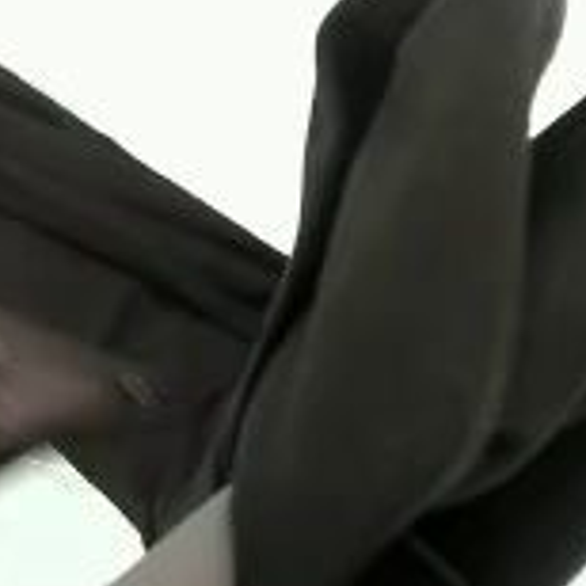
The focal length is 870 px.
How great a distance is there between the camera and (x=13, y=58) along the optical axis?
47.7 cm

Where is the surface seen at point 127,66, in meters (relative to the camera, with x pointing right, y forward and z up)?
(-0.088, 0.465, 0.120)

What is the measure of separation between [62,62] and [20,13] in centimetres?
3.6

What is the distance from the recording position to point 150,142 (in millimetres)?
465

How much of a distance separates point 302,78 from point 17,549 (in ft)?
0.973

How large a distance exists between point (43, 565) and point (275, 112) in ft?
0.899

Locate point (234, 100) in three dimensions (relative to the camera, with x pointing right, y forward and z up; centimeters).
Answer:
(-3.1, 45.6, 10.0)

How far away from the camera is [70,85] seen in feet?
1.545

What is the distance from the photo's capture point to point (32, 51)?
0.473m

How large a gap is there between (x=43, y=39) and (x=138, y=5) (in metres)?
0.055

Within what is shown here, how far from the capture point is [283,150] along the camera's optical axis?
1.476 feet

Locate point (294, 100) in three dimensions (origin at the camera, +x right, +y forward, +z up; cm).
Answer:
(0.1, 45.0, 9.8)

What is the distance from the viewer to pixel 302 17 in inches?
17.70

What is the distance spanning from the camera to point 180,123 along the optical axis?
1.518 ft

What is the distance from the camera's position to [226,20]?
17.98 inches

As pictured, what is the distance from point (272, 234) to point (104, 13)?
0.491 feet

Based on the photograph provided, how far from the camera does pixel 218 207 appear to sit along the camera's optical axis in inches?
17.87

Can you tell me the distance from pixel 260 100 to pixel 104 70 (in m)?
0.087
